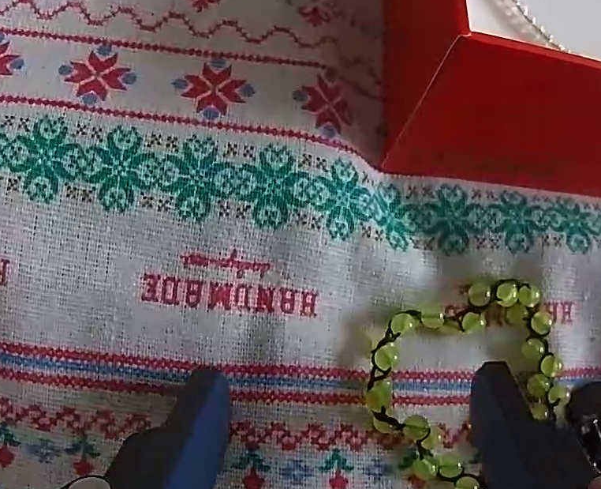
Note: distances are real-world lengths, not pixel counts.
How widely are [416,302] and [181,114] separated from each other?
0.235 feet

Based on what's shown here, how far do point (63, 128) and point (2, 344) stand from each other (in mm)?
51

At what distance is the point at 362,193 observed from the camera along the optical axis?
139 millimetres

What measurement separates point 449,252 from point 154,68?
0.285 feet

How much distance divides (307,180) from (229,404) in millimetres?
53

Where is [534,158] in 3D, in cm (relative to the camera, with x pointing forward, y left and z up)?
(13.3, -5.7, 2.1)

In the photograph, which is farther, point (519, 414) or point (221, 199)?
point (221, 199)

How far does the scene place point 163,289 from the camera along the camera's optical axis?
0.410 feet

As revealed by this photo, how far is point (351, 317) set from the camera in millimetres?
132

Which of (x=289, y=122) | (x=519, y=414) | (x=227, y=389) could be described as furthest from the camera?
(x=289, y=122)

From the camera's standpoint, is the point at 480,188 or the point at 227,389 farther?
the point at 480,188

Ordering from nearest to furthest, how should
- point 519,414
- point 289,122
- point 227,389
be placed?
point 519,414
point 227,389
point 289,122

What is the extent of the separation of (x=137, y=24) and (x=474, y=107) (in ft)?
0.28

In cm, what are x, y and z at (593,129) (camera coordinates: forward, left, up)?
(11.7, -6.6, 2.6)

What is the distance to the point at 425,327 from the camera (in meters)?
0.14

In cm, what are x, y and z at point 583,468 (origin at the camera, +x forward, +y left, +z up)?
(7.6, -4.2, -3.5)

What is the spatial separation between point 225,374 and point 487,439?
0.186 ft

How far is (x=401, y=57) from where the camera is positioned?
13.2cm

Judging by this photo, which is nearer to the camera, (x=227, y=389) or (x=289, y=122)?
(x=227, y=389)

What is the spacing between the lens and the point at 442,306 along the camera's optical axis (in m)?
0.14

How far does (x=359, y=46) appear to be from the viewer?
149 mm

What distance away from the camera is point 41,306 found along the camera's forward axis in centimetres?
12.0

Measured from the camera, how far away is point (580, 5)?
130 mm
